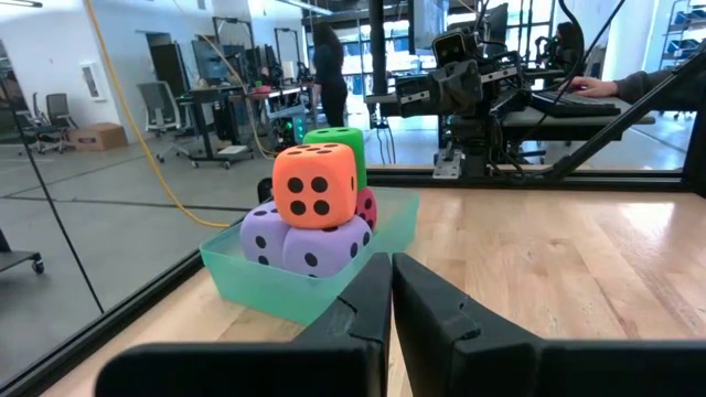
Compared to point (136, 223), how much farther from the lens is point (233, 139), in m?
It's 1.81 meters deeper.
From the camera's point of view, is point (34, 49) or point (459, 168) farther away?
That's point (34, 49).
Distance between point (136, 223) and point (459, 168) please
Use m.
That's roughly 2.92 meters.
Compute the depth of point (7, 161) in camera coordinates. Use m.
4.89 meters from the camera.
dist point (233, 139) to point (7, 173), in m?
I get 2.83 meters.
Next: point (7, 173) or point (402, 90), which is closer to the camera?
point (402, 90)
Say how far point (7, 161) is from point (402, 90). Use m.
Straight line: 6.23 meters.
